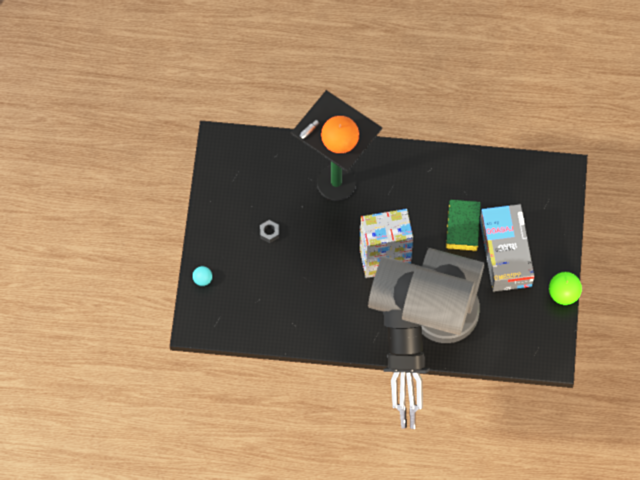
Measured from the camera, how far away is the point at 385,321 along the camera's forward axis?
4.331 m

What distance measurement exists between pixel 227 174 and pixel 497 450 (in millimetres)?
1133

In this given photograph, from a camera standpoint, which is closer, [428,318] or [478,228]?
[428,318]

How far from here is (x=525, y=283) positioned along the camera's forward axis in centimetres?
456.9

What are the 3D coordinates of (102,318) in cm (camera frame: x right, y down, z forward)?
(-54.5, 19.7, 550.6)

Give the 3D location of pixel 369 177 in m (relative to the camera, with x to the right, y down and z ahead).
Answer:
(0.106, -0.133, 4.688)

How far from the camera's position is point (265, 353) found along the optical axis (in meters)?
4.538

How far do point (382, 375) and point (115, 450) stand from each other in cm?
68.3

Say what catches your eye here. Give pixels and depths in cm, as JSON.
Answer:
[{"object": "box", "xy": [506, 247], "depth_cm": 455.8}]

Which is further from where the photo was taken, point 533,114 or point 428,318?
point 533,114

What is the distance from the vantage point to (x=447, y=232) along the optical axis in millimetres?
4608

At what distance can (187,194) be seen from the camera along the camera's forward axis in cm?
563.4

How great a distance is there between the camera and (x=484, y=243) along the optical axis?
15.171 ft

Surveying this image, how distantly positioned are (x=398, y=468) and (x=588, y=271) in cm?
70.9

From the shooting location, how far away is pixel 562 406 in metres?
5.410

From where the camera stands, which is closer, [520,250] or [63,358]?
[520,250]

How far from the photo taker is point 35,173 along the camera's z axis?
5.660m

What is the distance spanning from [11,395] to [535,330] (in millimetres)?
1507
